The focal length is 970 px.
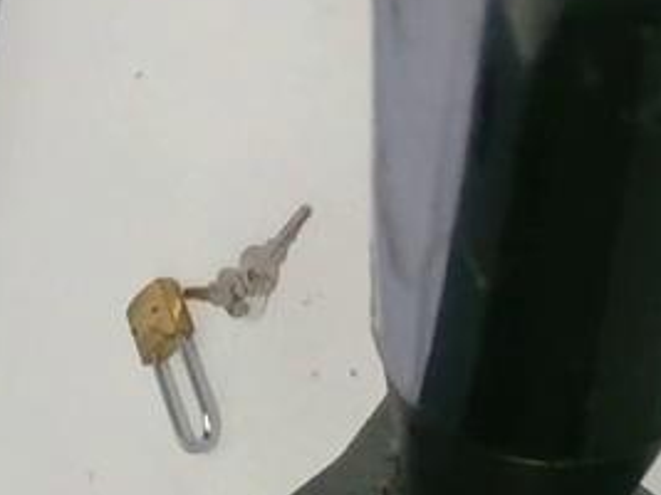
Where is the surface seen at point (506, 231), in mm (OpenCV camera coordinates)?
(11, -1, 57)

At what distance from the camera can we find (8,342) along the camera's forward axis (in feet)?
1.767

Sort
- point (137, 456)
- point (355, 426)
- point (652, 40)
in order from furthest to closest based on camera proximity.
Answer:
point (137, 456) > point (355, 426) > point (652, 40)

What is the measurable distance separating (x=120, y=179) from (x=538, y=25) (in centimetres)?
42.9

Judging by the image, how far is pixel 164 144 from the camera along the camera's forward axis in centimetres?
43.8

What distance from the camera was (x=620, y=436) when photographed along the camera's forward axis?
6.7cm

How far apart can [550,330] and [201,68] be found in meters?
0.374

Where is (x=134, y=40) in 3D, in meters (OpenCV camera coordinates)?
(-0.086, -0.092, 0.459)

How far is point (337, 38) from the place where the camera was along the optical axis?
14.12 inches

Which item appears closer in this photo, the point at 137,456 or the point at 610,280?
the point at 610,280

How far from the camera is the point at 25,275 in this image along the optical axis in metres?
0.527

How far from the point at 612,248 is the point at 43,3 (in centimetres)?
50.6

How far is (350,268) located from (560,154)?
0.297 meters

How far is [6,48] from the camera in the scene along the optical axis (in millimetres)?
552

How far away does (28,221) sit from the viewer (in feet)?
1.726

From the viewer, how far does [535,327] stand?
2.40 inches

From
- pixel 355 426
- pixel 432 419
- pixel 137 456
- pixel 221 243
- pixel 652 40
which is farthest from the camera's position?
pixel 137 456

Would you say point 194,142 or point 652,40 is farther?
point 194,142

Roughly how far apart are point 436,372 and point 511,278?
0.036 ft

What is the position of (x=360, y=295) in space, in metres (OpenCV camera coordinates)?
(0.011, 0.017, 0.345)

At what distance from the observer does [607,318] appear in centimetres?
5.9

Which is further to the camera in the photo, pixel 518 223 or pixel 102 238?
pixel 102 238
